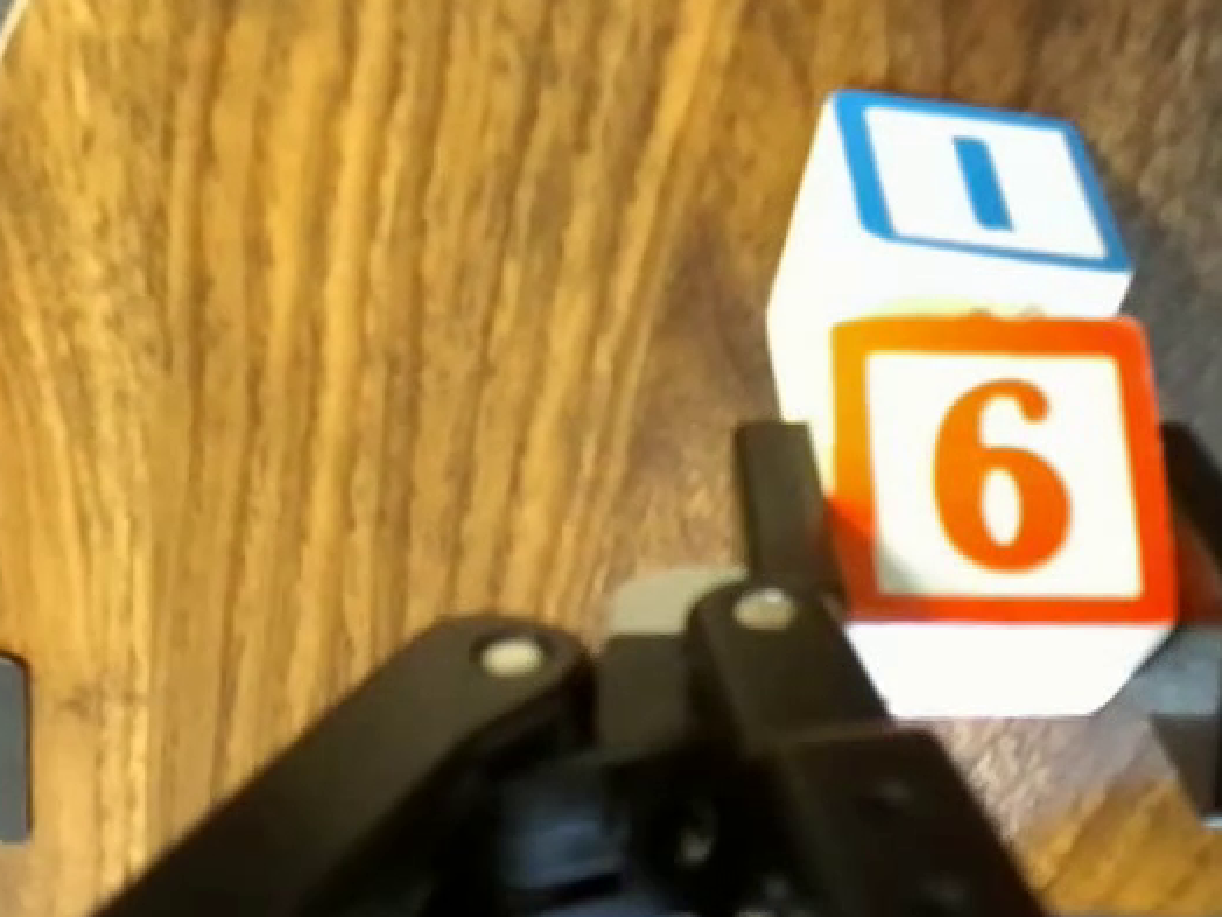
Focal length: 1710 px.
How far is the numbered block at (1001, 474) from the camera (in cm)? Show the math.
Actual size ≈ 3.6 cm
Edges: (998, 317), (1008, 714)
Size in the image = √((1008 - 998)² + (714 - 317)²) = 397 px
Depth = focal length × actual size / size in the image = 1710 × 3.6 / 397 = 15.5 cm
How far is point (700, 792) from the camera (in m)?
0.119
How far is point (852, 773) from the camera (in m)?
0.099
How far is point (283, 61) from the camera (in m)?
0.200
